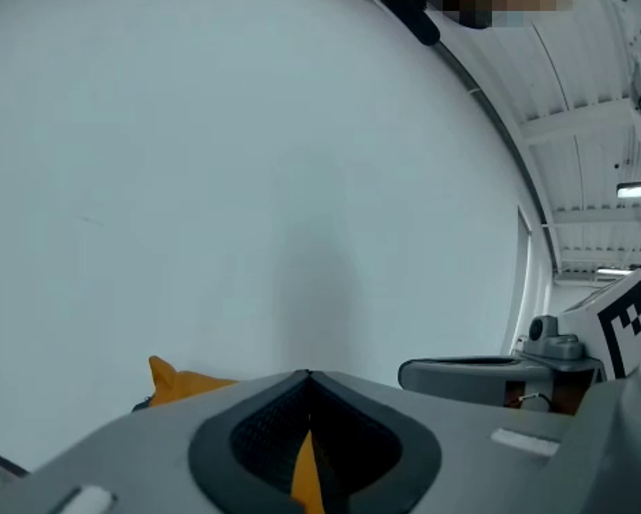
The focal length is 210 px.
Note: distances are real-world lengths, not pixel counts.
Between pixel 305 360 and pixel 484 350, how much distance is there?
4.423 feet

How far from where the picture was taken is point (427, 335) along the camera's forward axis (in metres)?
0.77

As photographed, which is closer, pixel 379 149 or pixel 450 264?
pixel 379 149

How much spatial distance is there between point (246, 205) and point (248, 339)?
1.053ft

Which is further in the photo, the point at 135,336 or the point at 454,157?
the point at 454,157

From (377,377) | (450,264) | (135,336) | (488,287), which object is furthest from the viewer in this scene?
(488,287)

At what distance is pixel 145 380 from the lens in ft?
1.09

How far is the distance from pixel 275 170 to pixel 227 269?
274 mm

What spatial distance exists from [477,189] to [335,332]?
117.2cm

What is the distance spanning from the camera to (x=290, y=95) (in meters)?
0.52

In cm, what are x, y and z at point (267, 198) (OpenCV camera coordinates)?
(-12.9, -14.4, 48.9)

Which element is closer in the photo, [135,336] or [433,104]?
[135,336]

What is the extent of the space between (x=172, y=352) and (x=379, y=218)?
681mm

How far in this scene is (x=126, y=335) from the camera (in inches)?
12.74

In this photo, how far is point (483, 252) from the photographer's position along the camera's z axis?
1040 mm

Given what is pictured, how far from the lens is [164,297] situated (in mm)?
372

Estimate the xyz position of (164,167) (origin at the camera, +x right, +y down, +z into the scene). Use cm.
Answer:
(-34.4, -20.7, 37.7)

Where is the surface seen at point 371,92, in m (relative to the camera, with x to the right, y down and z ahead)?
(0.195, -0.629, 0.673)

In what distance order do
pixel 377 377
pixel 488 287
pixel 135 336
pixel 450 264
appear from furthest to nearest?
pixel 488 287
pixel 450 264
pixel 377 377
pixel 135 336

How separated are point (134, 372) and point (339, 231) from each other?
24.84 inches

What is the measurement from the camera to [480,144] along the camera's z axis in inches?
44.55

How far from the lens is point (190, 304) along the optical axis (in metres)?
0.40

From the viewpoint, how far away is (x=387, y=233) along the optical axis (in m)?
0.67
